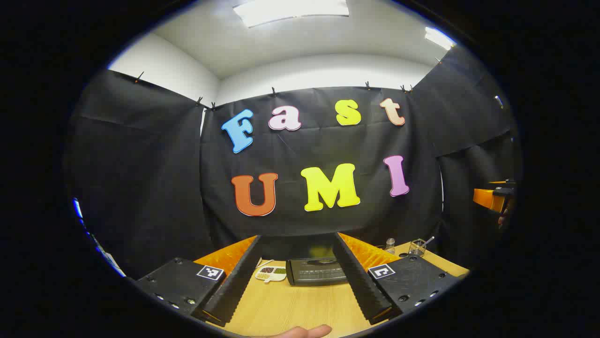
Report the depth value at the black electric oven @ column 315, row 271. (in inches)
That's 18.4in.
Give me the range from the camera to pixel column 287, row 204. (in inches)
The camera is 34.3in from pixel column 287, row 204.
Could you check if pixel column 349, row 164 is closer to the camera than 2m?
yes
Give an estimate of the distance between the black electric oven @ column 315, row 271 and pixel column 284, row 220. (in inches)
About 17.0in.
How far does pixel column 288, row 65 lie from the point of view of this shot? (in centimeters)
Estimated at 132.6cm.
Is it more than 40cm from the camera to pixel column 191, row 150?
yes
